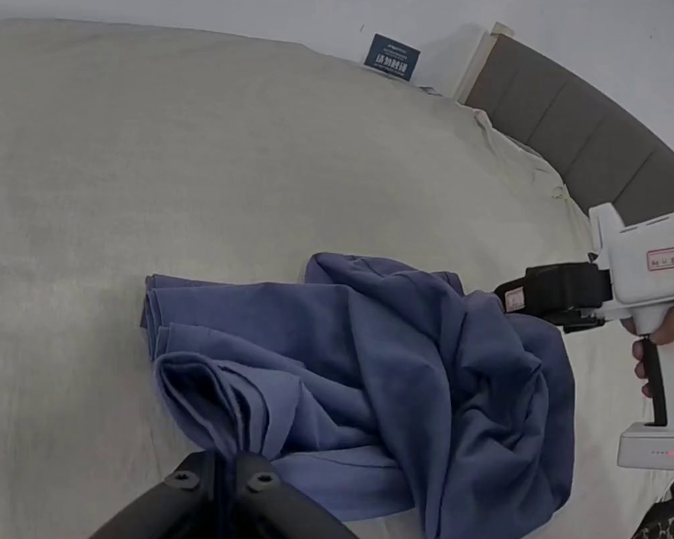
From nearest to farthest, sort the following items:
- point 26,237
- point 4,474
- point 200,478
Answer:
point 200,478, point 4,474, point 26,237

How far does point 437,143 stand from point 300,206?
0.443 metres

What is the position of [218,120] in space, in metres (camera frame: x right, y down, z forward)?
(-0.131, -0.177, 0.407)

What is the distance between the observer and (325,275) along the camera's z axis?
0.274 m

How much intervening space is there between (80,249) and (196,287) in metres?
0.091

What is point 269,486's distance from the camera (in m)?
0.082

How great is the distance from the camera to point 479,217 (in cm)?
52.6

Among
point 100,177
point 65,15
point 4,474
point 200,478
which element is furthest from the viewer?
point 65,15

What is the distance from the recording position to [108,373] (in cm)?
16.9

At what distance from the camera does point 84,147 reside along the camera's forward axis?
0.920 feet

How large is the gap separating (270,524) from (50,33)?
847 millimetres

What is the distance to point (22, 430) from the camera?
0.408 ft

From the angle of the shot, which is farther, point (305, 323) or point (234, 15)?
point (234, 15)

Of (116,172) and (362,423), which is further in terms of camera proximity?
(116,172)

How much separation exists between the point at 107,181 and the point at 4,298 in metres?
0.138

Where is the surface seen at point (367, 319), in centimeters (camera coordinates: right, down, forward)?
(1.9, 3.0, 23.1)

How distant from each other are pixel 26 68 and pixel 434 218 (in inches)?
23.07

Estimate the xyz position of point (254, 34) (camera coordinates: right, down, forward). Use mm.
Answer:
(-186, -656, 909)

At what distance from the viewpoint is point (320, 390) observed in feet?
0.630

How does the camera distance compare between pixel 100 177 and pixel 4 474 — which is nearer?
pixel 4 474

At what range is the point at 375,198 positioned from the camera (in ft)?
1.392

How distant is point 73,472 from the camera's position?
0.416 ft

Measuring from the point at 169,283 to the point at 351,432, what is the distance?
139 millimetres
